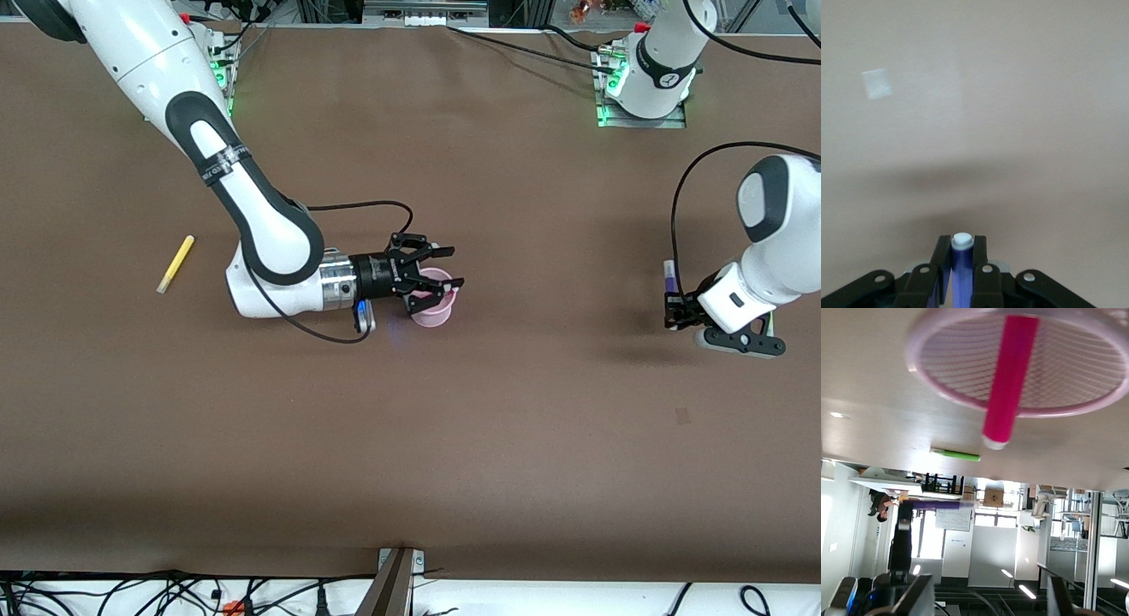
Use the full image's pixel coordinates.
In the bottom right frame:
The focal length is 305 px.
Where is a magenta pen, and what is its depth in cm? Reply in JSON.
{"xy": [1009, 378], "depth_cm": 14.6}
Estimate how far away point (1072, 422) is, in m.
0.45
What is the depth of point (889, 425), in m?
0.56
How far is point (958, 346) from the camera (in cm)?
14.4
